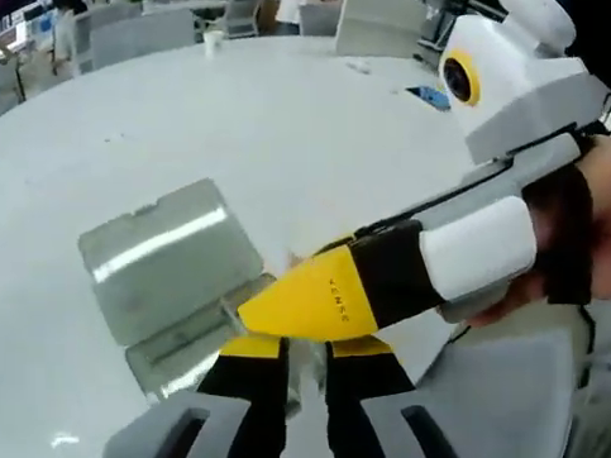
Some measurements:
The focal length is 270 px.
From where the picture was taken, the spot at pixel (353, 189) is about 42.1cm away.
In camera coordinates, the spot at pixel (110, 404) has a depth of 17.0cm.
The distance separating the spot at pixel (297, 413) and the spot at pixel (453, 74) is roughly 28.7cm.
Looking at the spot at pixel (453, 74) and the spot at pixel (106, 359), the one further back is the spot at pixel (106, 359).
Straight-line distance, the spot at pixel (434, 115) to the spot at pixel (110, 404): 96.3cm.
